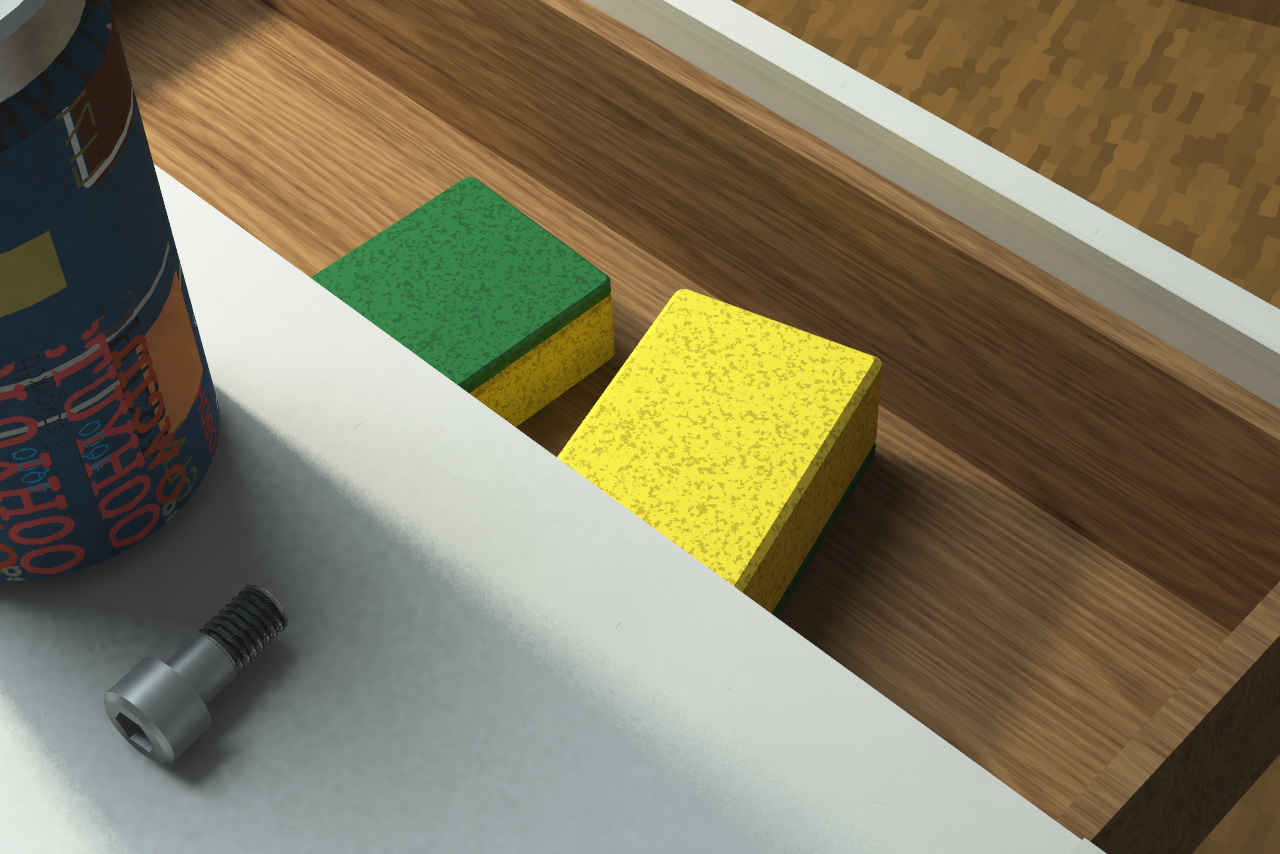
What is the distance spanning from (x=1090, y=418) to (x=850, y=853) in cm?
18.1

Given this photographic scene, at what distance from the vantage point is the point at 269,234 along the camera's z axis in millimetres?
677

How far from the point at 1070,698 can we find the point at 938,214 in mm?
127

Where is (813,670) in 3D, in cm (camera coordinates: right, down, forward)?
(3.5, 4.9, 44.4)

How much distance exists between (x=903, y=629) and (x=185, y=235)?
0.21 metres

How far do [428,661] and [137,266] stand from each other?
0.321ft

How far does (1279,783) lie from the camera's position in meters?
1.03

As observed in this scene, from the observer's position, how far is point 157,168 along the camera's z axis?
0.55 metres

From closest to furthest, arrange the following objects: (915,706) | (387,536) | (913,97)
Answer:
(387,536) < (915,706) < (913,97)

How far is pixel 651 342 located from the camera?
0.59m

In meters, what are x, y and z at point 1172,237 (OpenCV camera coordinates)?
(0.305, -0.108, 1.269)

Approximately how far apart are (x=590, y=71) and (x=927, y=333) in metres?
0.13

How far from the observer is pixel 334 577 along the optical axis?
0.46 m

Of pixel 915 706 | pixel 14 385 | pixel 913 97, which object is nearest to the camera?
pixel 14 385

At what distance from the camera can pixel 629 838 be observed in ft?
1.38

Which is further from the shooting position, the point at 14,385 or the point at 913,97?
the point at 913,97

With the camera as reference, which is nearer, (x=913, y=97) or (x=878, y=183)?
(x=878, y=183)

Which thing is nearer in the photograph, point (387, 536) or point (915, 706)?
point (387, 536)

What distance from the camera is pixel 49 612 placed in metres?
0.46

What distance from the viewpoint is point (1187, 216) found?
1.28 m

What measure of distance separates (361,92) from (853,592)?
0.823 feet

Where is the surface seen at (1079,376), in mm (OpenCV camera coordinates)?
(110, -13, 553)

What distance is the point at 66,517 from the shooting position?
44.6 cm
